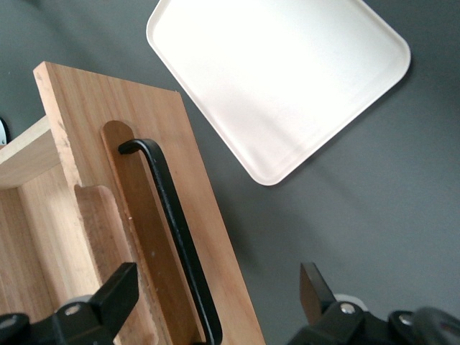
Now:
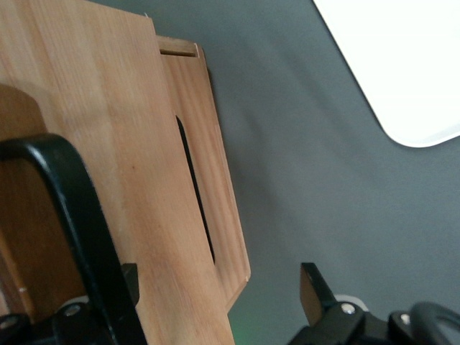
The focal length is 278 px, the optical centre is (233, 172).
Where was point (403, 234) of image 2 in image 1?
[285, 246]
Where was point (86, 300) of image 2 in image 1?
on the gripper
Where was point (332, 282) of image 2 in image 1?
[255, 295]
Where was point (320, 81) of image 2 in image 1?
[215, 154]
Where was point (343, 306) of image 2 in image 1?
on the gripper
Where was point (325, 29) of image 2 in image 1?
[211, 125]
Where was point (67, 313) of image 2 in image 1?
on the gripper
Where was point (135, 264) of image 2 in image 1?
on the gripper
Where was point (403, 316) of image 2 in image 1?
on the gripper
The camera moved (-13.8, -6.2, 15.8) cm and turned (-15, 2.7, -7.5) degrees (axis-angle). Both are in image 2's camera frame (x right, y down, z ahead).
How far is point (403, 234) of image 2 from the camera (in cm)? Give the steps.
Same point in image 1: (285, 246)
Lens distortion: small
Corrected for the turn = (285, 246) rotated by (15, -2.7, 7.5) degrees = (265, 176)
Disparity in x = 265 - 403 = -138 px
Pixels from centre = 265 - 233 = 32 px
Depth = (focal length × move right - pixels from centre × move ahead) / disparity = (278 × (-13.8) - 32 × 15.8) / (-138) = (-3836.4 - 505.6) / (-138) = -4342 / (-138) = 31.5 cm
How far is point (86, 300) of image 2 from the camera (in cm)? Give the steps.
Same point in image 1: it moves with the camera, so can't triangulate
Depth by eye ≈ 10.8 cm
